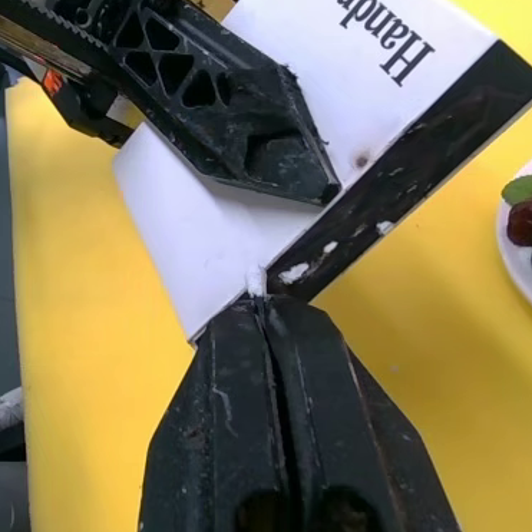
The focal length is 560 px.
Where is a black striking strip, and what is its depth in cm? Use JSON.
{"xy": [488, 98], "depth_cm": 8.8}
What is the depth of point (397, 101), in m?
0.094
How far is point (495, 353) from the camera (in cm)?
18.6
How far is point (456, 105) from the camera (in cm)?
8.9
